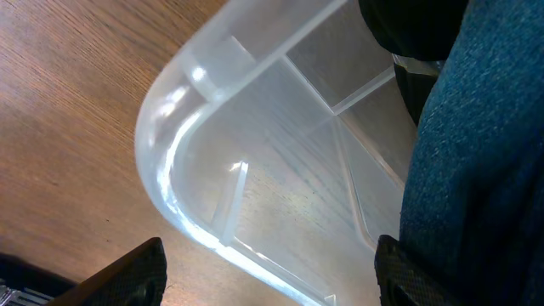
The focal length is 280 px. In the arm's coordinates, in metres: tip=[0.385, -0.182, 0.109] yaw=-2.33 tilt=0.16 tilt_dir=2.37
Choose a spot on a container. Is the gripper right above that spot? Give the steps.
Container: pixel (276, 128)
Going straight down, the gripper lands at: (272, 103)
Offset right in the image ≈ 0.003 m
Offset up in the image ≈ -0.021 m
Image right, in the arm's axes = (cos(yaw), sin(yaw)) = (cos(-2.33), sin(-2.33)) = (-0.688, -0.725)
Image up, in the arm's axes = (-sin(yaw), cos(yaw)) = (0.725, -0.688)
Move = offset right × image right + offset up × image up = 0.003 × (-0.688, -0.725) + (-0.021) × (0.725, -0.688) = (-0.017, 0.012) m
Goal = tip + move = (0.385, -0.182) + (-0.017, 0.012) = (0.368, -0.170) m
Length of the move = √((-0.017)² + 0.012²) = 0.021 m
Lined up (within 0.02 m)? 0.021 ≥ 0.02, so no
